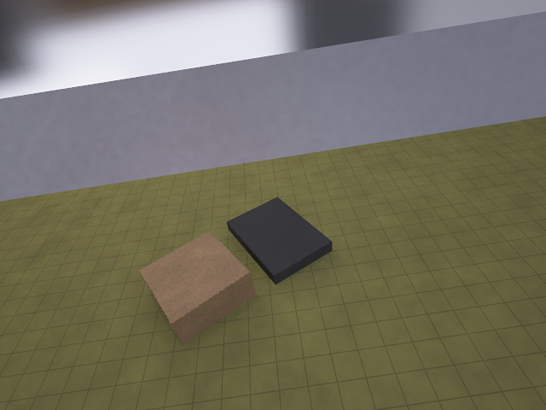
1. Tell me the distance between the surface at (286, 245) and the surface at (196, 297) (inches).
7.9 inches.
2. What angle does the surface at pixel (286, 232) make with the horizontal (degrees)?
0°.
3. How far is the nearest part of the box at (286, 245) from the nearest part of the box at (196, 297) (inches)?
1.5 inches.
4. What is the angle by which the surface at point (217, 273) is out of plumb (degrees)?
90°.
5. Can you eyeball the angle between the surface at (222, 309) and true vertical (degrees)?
0°.
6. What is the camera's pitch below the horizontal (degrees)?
37°.
